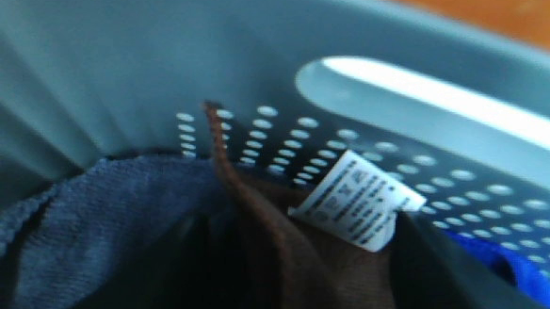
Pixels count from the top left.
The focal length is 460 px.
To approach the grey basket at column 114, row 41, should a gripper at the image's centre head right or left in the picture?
Left.
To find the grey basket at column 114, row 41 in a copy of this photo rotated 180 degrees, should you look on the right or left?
Right.
